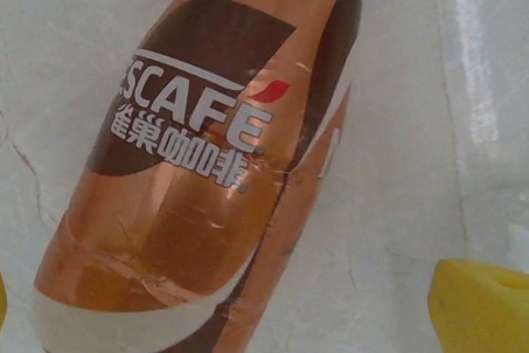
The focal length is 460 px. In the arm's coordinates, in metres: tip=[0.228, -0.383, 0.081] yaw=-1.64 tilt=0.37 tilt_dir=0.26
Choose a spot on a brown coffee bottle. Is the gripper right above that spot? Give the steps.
Brown coffee bottle: pixel (231, 157)
Spot straight below the gripper: (218, 277)
Offset right in the image ≈ 0.003 m
Offset up in the image ≈ 0.026 m
Image right, in the arm's axes = (cos(yaw), sin(yaw)) = (cos(-1.64), sin(-1.64)) = (-0.069, -0.998)
Image up, in the arm's axes = (-sin(yaw), cos(yaw)) = (0.998, -0.069)
Move = offset right × image right + offset up × image up = 0.003 × (-0.069, -0.998) + 0.026 × (0.998, -0.069) = (0.026, -0.005) m
New position = tip + move = (0.228, -0.383) + (0.026, -0.005) = (0.254, -0.388) m
Length of the move = √(0.026² + (-0.005)²) = 0.026 m
Lined up (within 0.02 m)? 0.026 ≥ 0.02, so no
